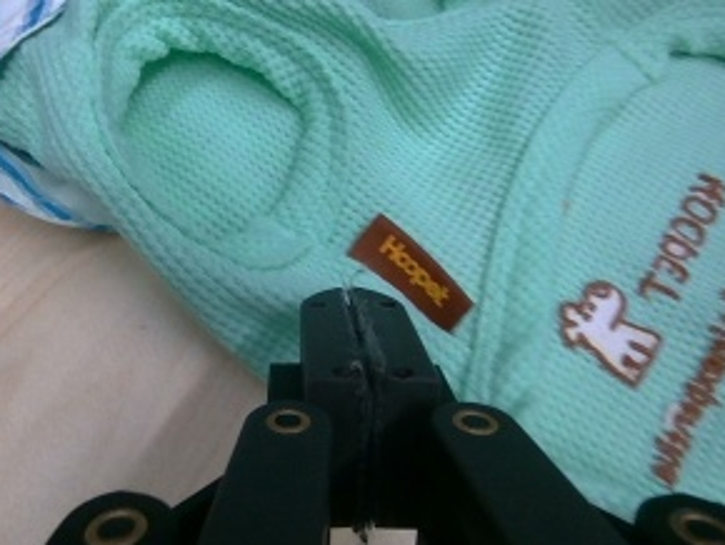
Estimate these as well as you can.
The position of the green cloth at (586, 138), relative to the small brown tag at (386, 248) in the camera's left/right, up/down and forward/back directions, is 0.057 meters to the right, 0.031 meters up and 0.025 meters forward.
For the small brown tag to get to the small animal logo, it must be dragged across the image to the right.
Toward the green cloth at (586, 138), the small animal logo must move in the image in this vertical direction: up.
